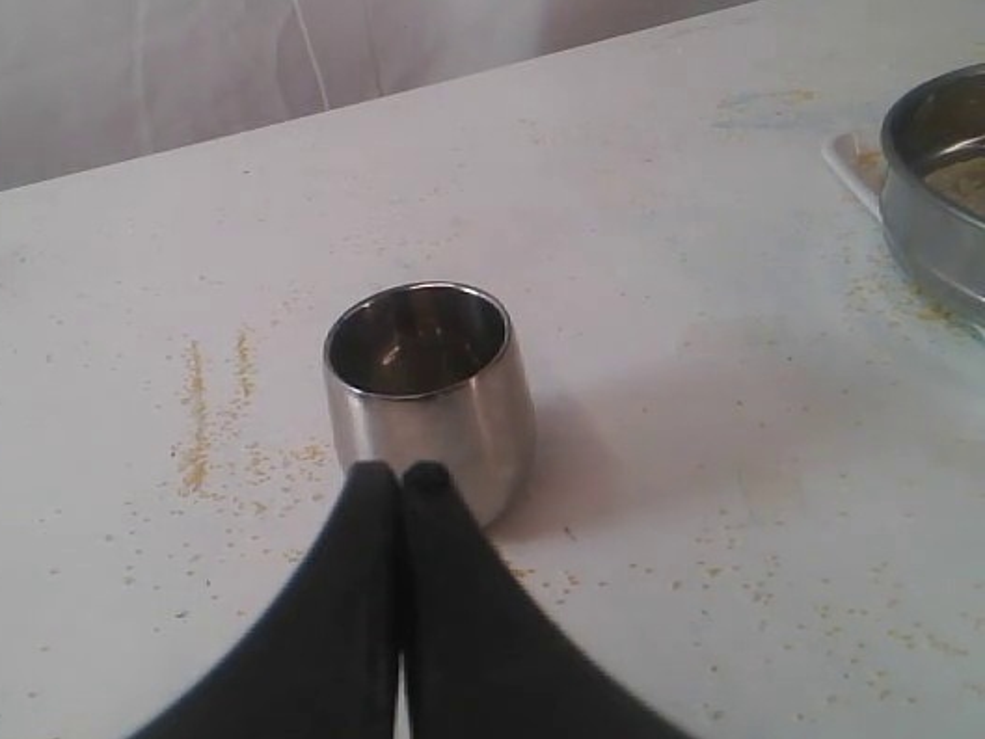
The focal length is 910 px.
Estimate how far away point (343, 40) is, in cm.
77.2
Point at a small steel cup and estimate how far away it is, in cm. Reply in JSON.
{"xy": [423, 373], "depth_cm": 35.2}
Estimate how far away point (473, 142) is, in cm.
62.2
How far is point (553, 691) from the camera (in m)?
0.069
